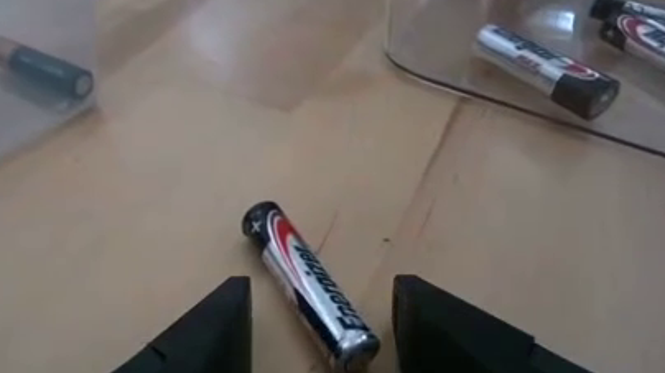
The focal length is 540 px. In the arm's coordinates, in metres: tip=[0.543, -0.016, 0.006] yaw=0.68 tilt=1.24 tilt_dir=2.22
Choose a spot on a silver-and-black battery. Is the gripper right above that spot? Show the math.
Silver-and-black battery: at (310, 288)
Spot straight below the gripper: (316, 302)
Error right in the image ≈ -0.001 m
Error up in the image ≈ 0.003 m
Image right, in the arm's axes = (cos(yaw), sin(yaw)) = (cos(0.68), sin(0.68)) = (0.778, 0.629)
Image up, in the arm's axes = (-sin(yaw), cos(yaw)) = (-0.629, 0.778)
Move = error right * image right + error up * image up = -0.001 * (0.778, 0.629) + 0.003 * (-0.629, 0.778) = (-0.003, 0.002) m
Goal = tip + move = (0.543, -0.016) + (-0.003, 0.002) = (0.540, -0.014) m
Distance to move = sqrt((-0.003)^2 + 0.002^2) = 0.004 m
Lined up (within 0.02 m)? 0.004 < 0.02, so yes
